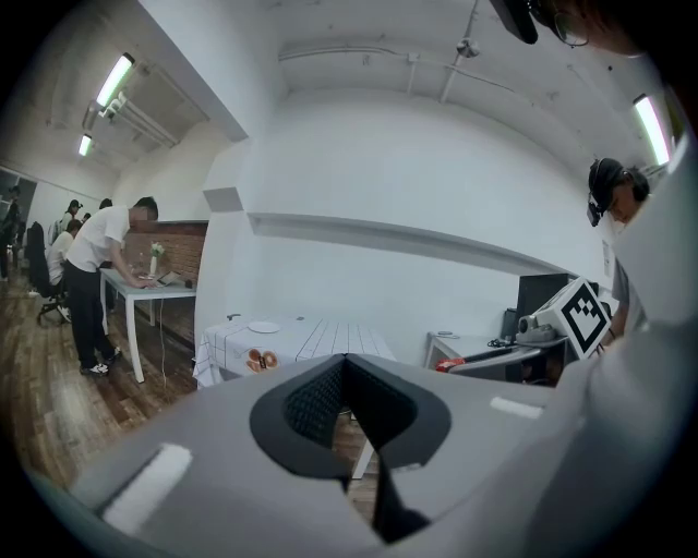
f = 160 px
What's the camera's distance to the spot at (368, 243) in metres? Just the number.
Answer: 1.25
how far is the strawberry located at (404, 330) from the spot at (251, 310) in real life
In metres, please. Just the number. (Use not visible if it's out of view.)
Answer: not visible
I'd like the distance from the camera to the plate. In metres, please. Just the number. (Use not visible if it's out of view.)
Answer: 0.74
